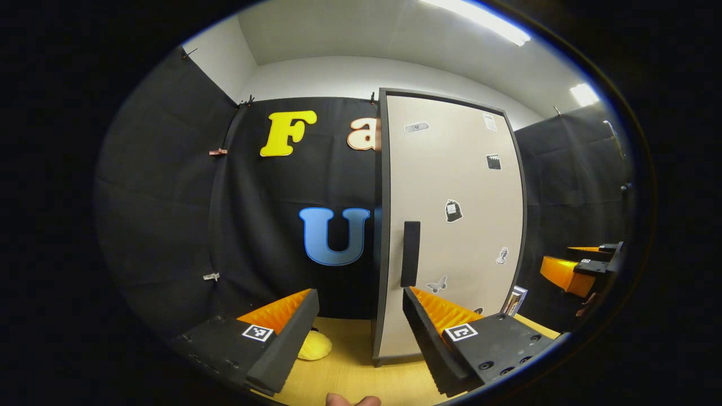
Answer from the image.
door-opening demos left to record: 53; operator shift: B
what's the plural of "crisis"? crises
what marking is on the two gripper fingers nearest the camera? Each has a square black-and-white fiducial-style marker on it.
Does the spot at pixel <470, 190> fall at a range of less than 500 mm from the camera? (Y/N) Y
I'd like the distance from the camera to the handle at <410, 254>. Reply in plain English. I'd say 323 mm.
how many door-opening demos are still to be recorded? There are 53 demos left to record.
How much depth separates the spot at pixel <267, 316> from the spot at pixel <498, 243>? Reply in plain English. Roughly 255 mm farther from the camera.
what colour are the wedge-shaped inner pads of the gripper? bright orange
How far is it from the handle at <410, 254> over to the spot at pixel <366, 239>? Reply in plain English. That's roughly 483 mm.
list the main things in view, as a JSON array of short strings ["door", "door handle", "stickers", "cut-out letters", "curtain", "ceiling lights", "gripper fingers"]
